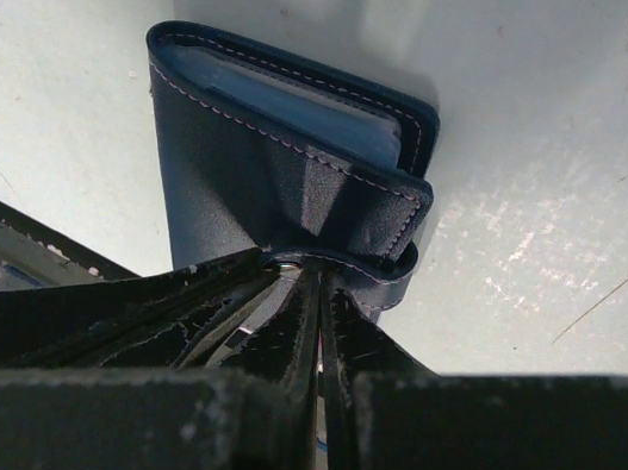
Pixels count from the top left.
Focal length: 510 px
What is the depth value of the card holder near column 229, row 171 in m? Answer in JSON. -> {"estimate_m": 0.135}
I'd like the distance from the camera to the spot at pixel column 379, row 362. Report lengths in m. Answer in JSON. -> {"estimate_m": 0.083}
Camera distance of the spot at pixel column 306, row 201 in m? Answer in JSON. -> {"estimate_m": 0.130}
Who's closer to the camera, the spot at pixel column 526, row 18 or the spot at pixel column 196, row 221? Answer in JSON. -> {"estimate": "spot at pixel column 526, row 18"}
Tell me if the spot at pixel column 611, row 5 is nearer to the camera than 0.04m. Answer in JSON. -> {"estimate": false}
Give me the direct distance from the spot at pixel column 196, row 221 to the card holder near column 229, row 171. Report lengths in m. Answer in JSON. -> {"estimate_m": 0.031}
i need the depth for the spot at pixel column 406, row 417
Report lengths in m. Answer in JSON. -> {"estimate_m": 0.033}
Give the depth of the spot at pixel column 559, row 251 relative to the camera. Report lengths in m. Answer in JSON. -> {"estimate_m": 0.124}
